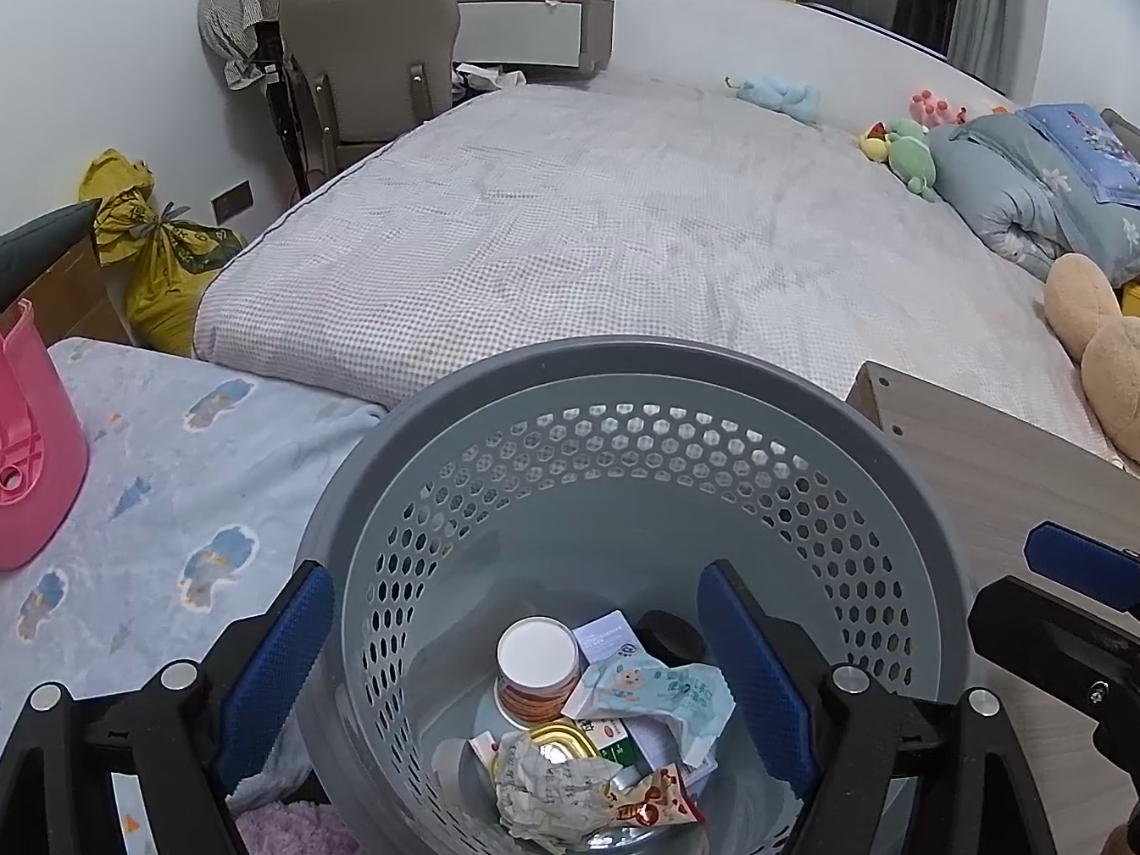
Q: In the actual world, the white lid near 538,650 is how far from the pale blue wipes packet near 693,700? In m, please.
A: 0.109 m.
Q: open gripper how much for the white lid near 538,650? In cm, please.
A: 5.4 cm.
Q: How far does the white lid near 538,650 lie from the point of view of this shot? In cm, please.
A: 32.6 cm.
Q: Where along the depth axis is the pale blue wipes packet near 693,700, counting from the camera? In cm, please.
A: 29.5 cm.
